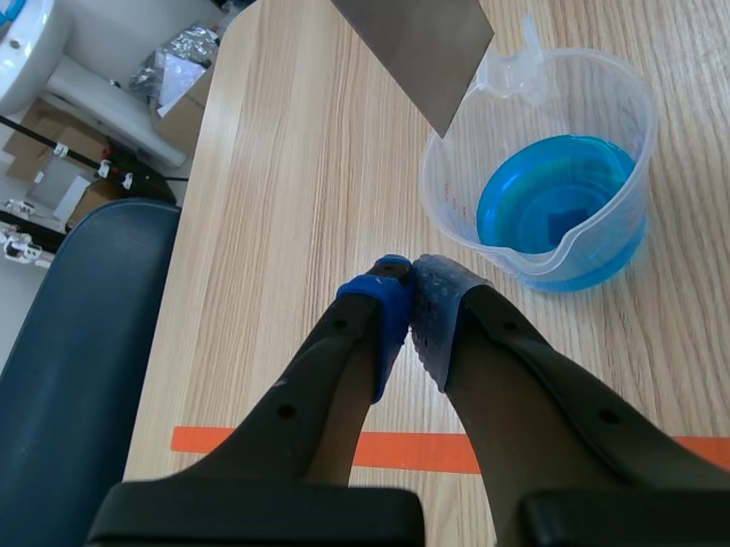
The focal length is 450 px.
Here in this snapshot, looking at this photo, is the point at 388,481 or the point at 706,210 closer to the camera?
the point at 706,210

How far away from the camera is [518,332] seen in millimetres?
89

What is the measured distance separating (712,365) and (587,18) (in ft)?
0.75

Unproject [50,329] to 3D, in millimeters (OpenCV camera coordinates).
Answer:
(-330, 50, 461)

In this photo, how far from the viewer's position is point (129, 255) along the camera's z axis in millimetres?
487

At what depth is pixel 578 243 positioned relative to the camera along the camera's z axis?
16.3 cm

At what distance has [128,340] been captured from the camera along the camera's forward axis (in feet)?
1.58

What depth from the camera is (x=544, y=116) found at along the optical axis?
21.9 centimetres

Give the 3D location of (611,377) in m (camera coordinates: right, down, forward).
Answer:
(0.115, 0.046, 0.211)

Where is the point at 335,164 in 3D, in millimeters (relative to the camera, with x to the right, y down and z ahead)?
(-28, -99, 380)

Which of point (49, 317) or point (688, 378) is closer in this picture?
point (688, 378)

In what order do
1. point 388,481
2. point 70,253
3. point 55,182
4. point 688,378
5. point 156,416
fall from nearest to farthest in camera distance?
1. point 688,378
2. point 388,481
3. point 156,416
4. point 70,253
5. point 55,182

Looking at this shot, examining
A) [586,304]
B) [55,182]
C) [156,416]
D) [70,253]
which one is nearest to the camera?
[586,304]

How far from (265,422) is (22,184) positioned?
244.5 centimetres

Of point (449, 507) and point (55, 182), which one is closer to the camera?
point (449, 507)

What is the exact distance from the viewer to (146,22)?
1988mm

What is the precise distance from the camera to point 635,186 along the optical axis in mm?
152

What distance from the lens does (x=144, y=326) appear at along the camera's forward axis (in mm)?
489

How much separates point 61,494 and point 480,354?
49.5 cm

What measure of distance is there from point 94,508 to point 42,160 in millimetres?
2036

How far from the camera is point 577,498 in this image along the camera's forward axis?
44 millimetres

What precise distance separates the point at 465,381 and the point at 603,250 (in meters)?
0.12

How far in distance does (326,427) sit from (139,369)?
1.621ft
